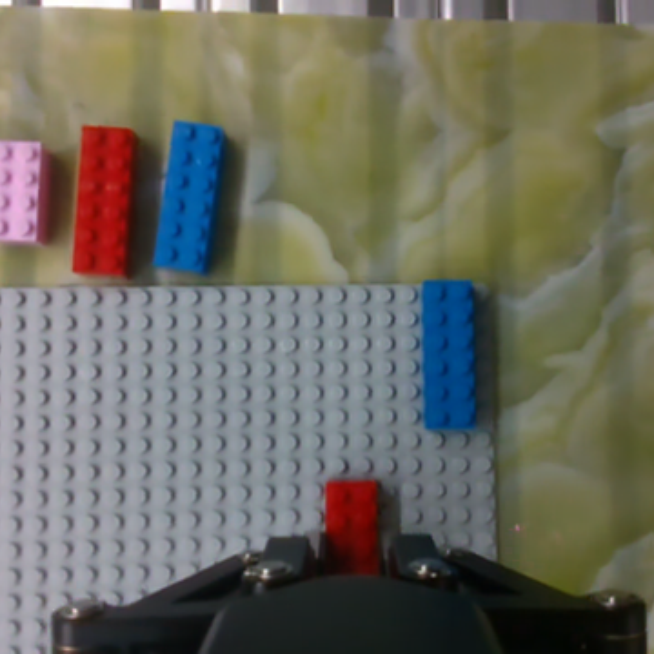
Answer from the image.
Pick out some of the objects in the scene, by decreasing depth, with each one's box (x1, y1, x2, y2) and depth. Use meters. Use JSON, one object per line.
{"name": "blue lego brick", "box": [154, 122, 225, 274], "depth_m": 0.264}
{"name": "blue lego brick", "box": [421, 280, 476, 431], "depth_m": 0.263}

